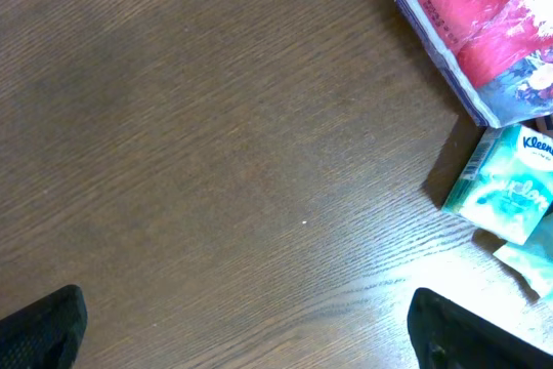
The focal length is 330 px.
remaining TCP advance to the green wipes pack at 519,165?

The green wipes pack at 519,165: 13.9 cm.

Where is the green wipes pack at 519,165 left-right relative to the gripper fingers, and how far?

For the green wipes pack at 519,165: 18.6 cm to the right.

